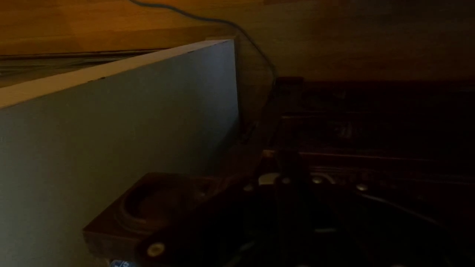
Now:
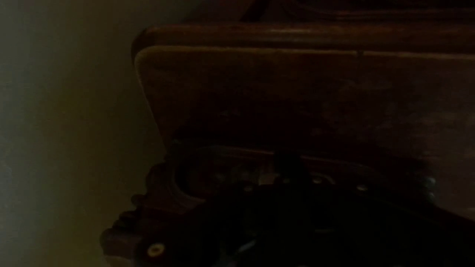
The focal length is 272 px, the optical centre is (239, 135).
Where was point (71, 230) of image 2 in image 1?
out of view
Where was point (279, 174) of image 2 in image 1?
on the gripper
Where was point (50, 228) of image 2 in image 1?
out of view
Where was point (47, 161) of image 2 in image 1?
out of view
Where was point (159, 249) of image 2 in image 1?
on the gripper
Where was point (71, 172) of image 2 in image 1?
out of view
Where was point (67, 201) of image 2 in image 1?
out of view
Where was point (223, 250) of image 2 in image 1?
on the gripper
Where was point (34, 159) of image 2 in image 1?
out of view
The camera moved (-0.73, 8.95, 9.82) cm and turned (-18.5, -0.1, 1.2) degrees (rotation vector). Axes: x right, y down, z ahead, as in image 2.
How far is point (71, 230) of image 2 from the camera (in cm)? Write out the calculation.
Same point in image 1: out of view, so can't triangulate
Estimated depth ≈ 39.2 cm
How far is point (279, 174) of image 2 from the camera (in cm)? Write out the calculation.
Same point in image 1: it moves with the camera, so can't triangulate
Estimated depth ≈ 14.2 cm
